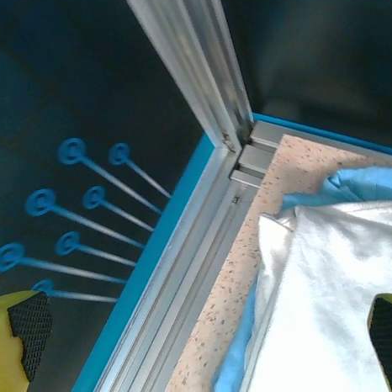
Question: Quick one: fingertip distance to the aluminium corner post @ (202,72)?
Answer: approximately 0.209 meters

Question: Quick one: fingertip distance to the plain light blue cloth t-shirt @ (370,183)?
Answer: approximately 0.212 meters

